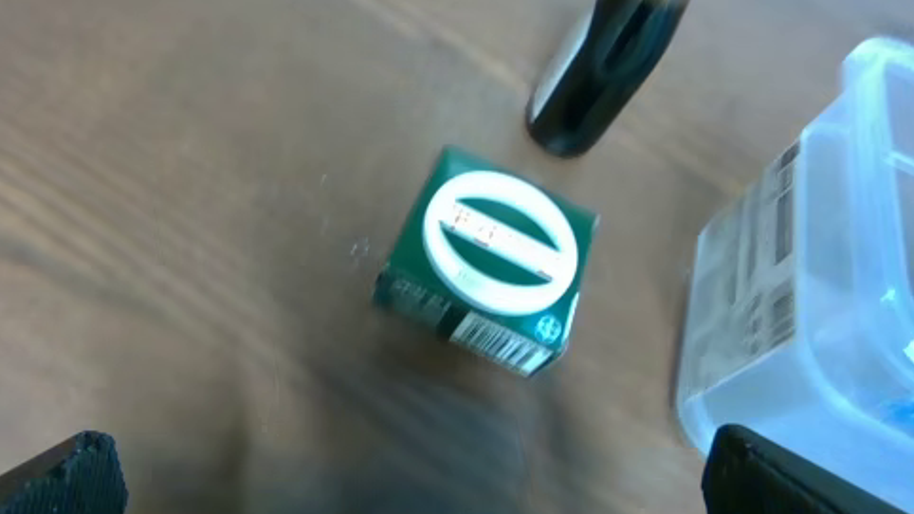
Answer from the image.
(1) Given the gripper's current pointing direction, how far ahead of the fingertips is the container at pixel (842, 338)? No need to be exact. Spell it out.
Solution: Six centimetres
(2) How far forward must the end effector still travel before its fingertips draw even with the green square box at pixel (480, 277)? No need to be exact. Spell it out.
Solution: Eleven centimetres
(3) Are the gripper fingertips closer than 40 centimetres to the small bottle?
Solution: Yes
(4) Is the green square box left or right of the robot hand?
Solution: Right
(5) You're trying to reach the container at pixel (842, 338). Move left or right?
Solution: Right
